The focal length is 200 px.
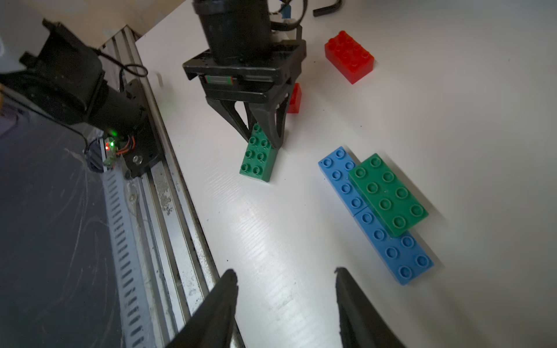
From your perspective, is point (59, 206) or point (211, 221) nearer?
point (211, 221)

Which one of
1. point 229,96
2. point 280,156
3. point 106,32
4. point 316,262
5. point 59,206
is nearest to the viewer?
point 229,96

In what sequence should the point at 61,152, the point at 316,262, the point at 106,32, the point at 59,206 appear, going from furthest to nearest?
1. the point at 106,32
2. the point at 61,152
3. the point at 59,206
4. the point at 316,262

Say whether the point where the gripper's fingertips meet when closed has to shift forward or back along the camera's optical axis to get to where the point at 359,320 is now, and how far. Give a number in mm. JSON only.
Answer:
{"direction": "back", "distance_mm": 28}

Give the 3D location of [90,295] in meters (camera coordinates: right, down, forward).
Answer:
(-0.256, 0.155, 0.261)

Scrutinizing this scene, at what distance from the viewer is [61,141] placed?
1.289 ft

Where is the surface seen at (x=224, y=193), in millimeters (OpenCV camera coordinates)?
(-75, 27, 258)

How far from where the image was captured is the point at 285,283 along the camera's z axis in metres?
0.205

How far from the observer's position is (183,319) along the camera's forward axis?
0.716 feet

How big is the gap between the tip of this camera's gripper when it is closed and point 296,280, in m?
0.123

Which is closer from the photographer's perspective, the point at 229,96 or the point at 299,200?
the point at 229,96

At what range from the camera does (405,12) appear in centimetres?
27.3

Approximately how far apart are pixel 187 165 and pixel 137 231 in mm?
109

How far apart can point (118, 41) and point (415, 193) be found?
69.0 centimetres

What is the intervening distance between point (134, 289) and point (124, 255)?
48mm

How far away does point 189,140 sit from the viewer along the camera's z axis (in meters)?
0.304

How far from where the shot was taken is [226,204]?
252 millimetres

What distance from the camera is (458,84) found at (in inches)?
8.75

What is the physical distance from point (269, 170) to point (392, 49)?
0.222 m

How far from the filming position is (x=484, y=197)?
0.184 meters

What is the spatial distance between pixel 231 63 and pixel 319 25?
217 millimetres

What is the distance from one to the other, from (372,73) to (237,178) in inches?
8.65

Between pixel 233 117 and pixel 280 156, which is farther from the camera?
pixel 280 156

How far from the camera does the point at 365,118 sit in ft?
0.782

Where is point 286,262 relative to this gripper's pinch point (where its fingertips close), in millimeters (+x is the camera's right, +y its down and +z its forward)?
(5, 42, 116)

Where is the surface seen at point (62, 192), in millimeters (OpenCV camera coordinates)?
(-384, 34, 343)

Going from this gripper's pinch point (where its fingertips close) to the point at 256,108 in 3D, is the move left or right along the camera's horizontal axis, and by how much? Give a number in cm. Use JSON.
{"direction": "left", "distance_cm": 2.4}
